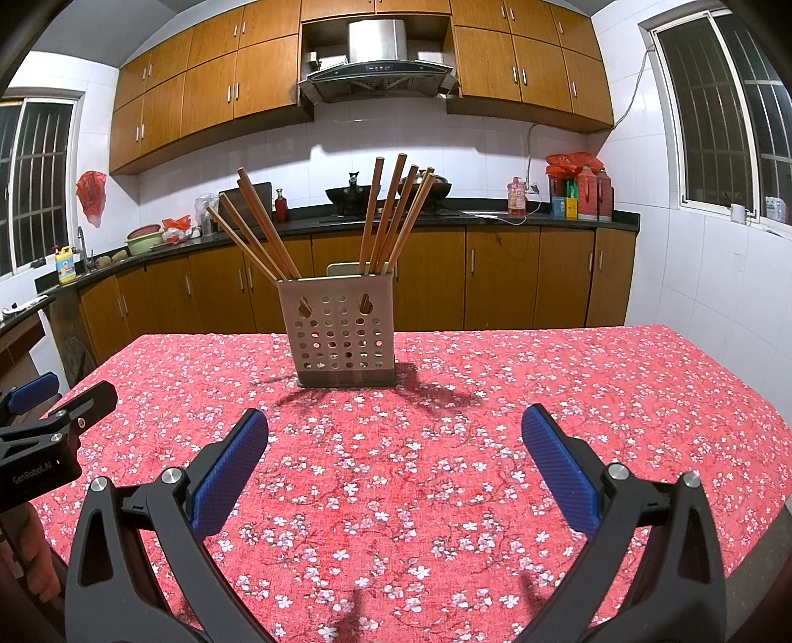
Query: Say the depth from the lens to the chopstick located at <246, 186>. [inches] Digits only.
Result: 9.8
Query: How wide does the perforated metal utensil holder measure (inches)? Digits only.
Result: 5.0
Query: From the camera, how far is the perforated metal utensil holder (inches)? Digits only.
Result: 14.1
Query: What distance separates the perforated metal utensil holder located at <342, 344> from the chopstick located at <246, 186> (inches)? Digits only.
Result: 8.2
